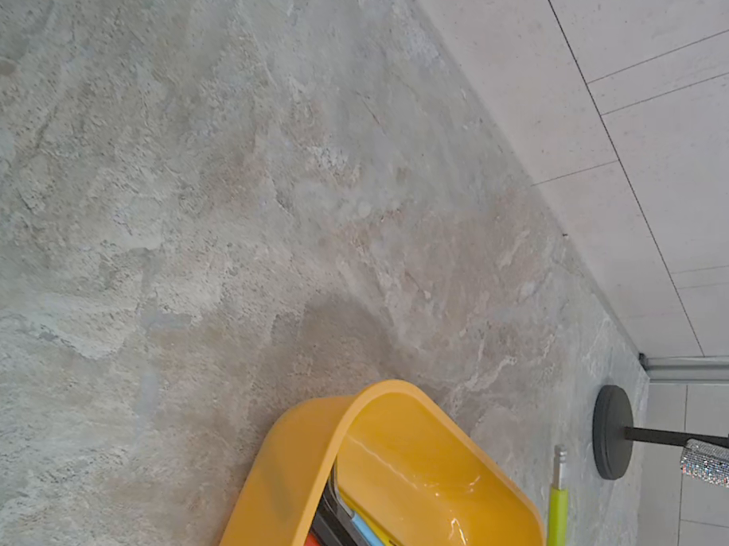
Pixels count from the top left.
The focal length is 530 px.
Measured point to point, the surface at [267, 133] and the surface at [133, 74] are 0.070 meters apart.
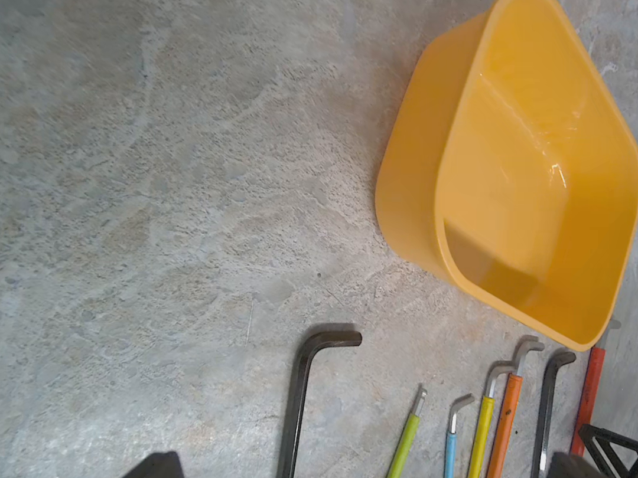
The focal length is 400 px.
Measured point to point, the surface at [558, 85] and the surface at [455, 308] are 0.163 meters apart.
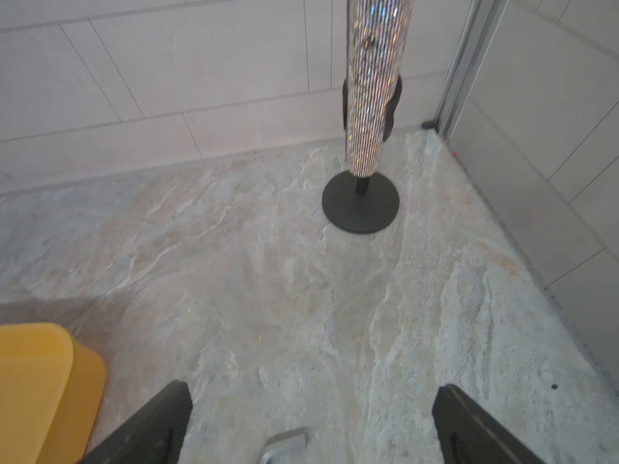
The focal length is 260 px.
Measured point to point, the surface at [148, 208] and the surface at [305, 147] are 0.286 meters apart.
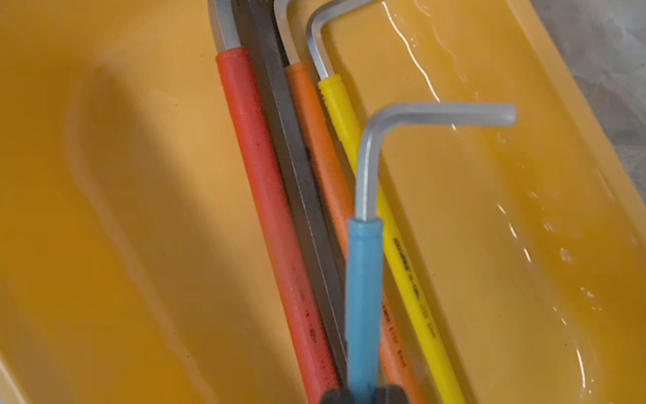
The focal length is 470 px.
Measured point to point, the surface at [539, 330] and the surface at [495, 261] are 0.031 meters apart.
